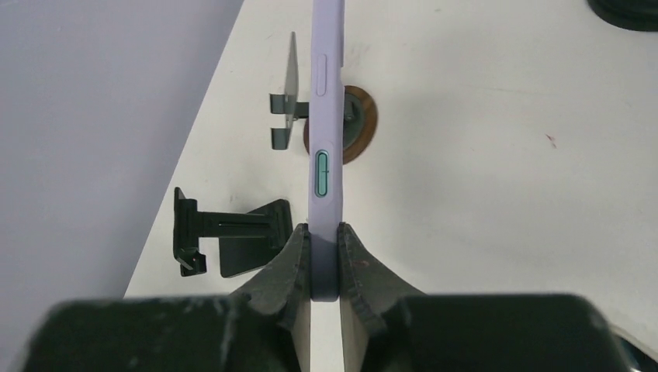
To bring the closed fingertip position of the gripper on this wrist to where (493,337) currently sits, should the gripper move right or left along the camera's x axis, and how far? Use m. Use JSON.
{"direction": "right", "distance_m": 0.017}

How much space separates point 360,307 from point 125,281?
644 mm

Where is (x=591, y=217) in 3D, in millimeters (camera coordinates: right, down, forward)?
(180, 19, 227)

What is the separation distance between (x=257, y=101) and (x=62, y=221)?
33.6cm

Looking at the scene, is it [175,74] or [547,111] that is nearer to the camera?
[547,111]

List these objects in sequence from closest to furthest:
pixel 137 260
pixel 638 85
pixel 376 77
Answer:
1. pixel 638 85
2. pixel 376 77
3. pixel 137 260

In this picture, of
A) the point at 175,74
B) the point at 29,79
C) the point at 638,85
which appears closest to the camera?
the point at 638,85

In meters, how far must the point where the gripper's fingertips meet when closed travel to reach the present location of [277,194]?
0.256

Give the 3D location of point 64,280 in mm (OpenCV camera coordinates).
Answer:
(-407, 142, 511)

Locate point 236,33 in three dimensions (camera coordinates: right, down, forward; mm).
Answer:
(-150, -251, 539)

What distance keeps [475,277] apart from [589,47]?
7.71 inches

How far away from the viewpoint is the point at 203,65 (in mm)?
563

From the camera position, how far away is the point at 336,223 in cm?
12.6

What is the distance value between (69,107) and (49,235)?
18.9 cm

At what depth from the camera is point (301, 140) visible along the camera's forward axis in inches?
15.68

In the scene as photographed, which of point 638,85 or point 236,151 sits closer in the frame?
point 638,85

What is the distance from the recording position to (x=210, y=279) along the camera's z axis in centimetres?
42.9

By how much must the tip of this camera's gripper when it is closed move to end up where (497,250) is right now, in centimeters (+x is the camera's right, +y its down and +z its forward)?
(13.0, 2.9, 10.5)

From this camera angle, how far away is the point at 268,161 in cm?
42.2

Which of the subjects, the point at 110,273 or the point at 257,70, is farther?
the point at 110,273

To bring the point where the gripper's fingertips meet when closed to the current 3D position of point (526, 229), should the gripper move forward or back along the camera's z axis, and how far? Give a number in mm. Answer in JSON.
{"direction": "forward", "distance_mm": 98}

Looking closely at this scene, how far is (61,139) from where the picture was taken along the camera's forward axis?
45.6cm

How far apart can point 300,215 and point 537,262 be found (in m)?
0.225

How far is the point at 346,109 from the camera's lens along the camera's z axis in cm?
34.6

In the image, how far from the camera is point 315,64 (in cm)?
12.9

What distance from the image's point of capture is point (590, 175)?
0.232 m

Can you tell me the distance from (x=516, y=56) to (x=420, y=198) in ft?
0.472
